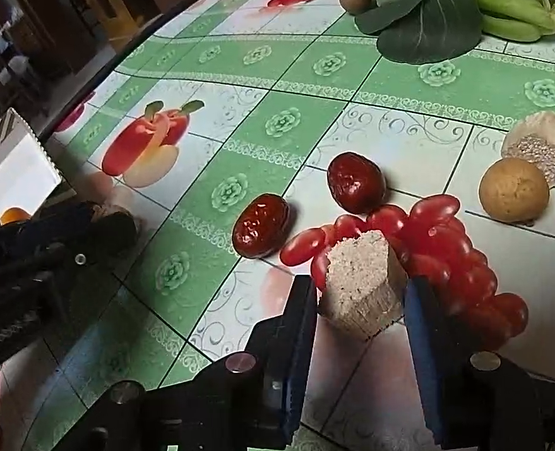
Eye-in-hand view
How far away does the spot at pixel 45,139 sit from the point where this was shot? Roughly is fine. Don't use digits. thirty-six centimetres
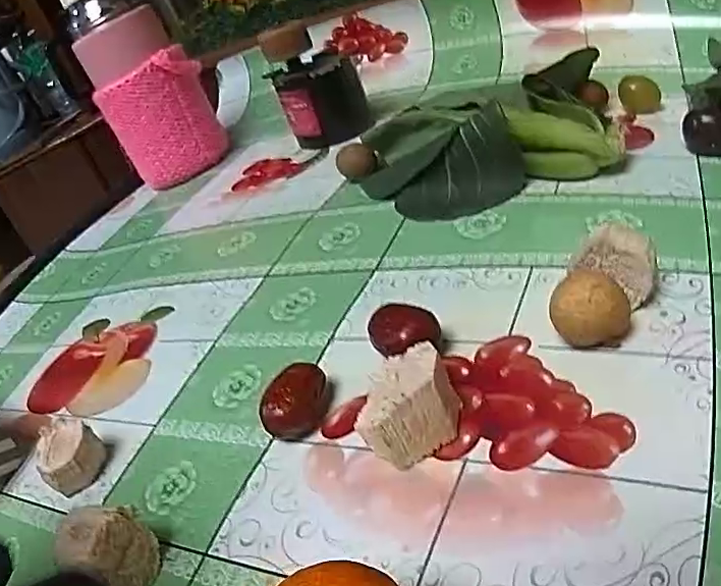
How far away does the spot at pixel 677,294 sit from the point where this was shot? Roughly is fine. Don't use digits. twenty centimetres
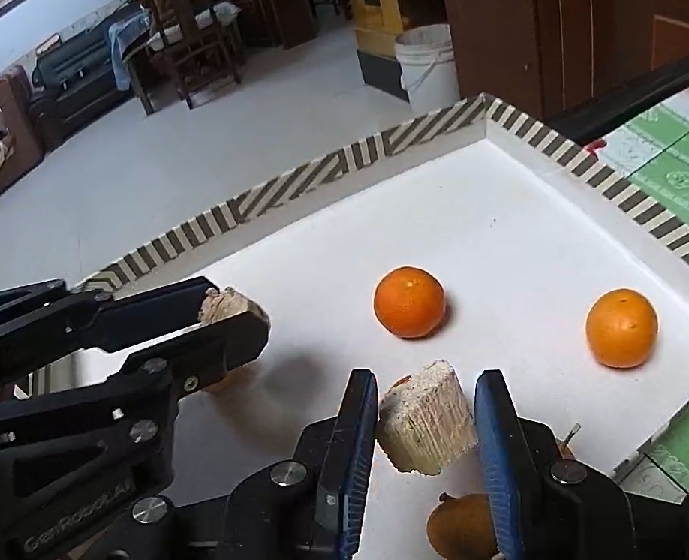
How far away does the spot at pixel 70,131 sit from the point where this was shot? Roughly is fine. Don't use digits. three hundred fifty-nine centimetres
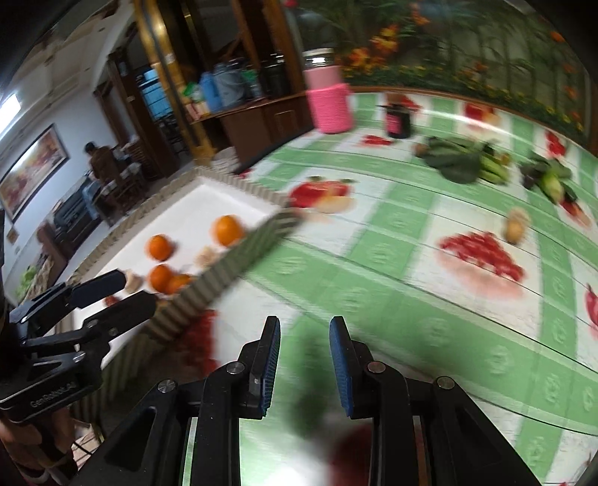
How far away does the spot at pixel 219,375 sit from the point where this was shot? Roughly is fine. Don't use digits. seven centimetres
